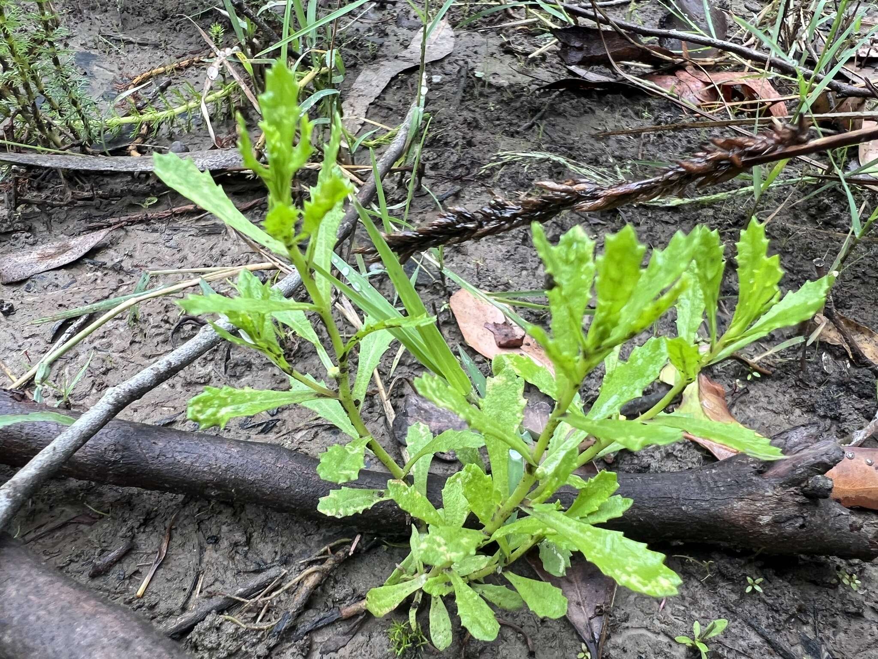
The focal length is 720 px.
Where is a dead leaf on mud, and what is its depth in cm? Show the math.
Pixel: (720, 81)
Edge pixels: (644, 77), (778, 95)
Size in the image = √((778 - 644)² + (95 - 77)²) = 135 px
Real size ≈ 9.1 cm
Distance = focal length · real size / size in the image = 720 · 9.1 / 135 = 48.5 cm
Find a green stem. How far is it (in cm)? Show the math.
Pixel: (340, 361)
Edge pixels: (294, 245), (394, 477)
Size in the image = √((394 - 294)² + (477 - 245)²) = 253 px
Real size ≈ 7.8 cm
Distance = focal length · real size / size in the image = 720 · 7.8 / 253 = 22.2 cm
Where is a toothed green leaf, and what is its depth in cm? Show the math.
Pixel: (239, 403)
Edge pixels: (186, 410), (315, 393)
Size in the image = √((315 - 186)² + (410 - 393)²) = 130 px
Real size ≈ 4.0 cm
Distance = focal length · real size / size in the image = 720 · 4.0 / 130 = 22.2 cm
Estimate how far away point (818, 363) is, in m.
0.381
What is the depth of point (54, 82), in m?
0.466
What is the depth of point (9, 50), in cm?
42.9
